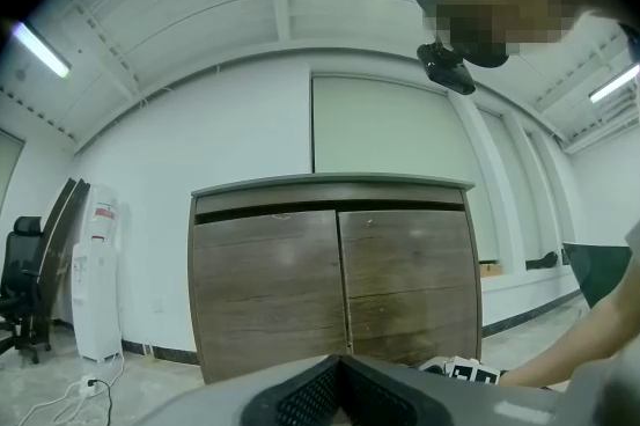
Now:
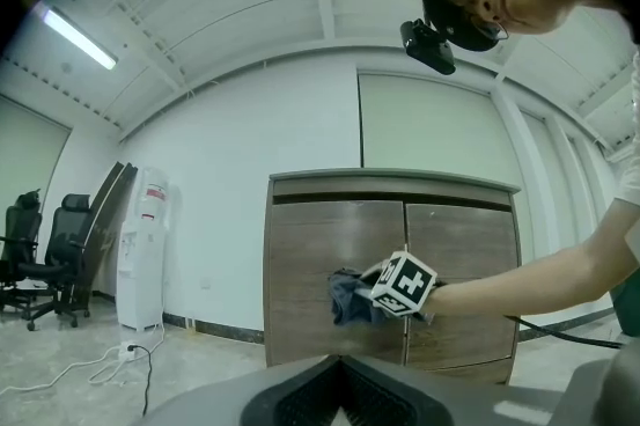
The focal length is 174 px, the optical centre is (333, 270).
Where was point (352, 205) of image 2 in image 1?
[280, 218]
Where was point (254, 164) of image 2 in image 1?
[201, 175]
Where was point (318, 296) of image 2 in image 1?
[249, 325]
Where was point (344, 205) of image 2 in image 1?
[272, 219]
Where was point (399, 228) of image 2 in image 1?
[333, 241]
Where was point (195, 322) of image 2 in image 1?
[152, 348]
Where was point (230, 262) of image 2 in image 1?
[181, 282]
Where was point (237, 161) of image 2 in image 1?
[185, 172]
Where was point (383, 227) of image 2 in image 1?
[317, 241]
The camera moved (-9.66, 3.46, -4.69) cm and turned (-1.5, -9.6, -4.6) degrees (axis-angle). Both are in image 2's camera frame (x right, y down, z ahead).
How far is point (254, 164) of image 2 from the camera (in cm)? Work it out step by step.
Match in image 1: (201, 175)
Lens distortion: too large to triangulate
Estimated depth ≈ 106.8 cm
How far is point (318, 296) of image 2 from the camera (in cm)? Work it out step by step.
Match in image 1: (249, 325)
Lens distortion: too large to triangulate
Estimated depth ≈ 44.1 cm
